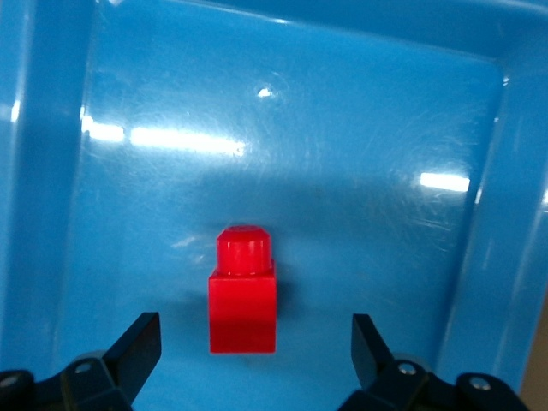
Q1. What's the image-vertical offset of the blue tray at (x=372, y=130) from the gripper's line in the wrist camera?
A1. up by 102 millimeters

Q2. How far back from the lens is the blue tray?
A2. 175 millimeters

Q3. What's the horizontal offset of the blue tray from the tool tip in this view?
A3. right by 61 millimeters

